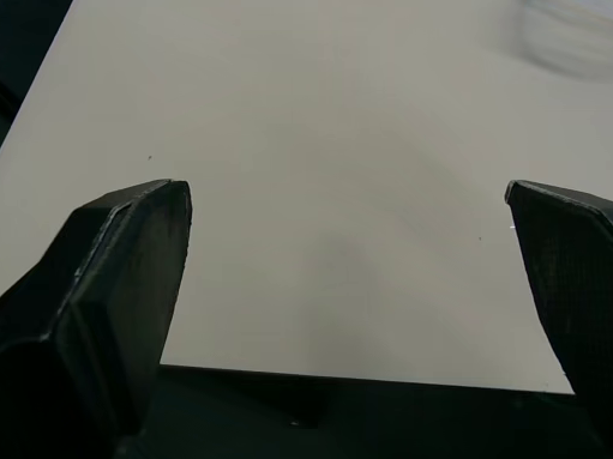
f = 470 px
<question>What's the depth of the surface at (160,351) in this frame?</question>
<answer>Roughly 8 cm.</answer>
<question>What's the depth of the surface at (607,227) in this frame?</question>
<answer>Roughly 7 cm.</answer>
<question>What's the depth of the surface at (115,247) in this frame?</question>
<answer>Roughly 6 cm.</answer>
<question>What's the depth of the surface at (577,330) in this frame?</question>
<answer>Roughly 7 cm.</answer>
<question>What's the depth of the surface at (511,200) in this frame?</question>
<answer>Roughly 10 cm.</answer>
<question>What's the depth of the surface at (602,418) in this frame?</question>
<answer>Roughly 7 cm.</answer>
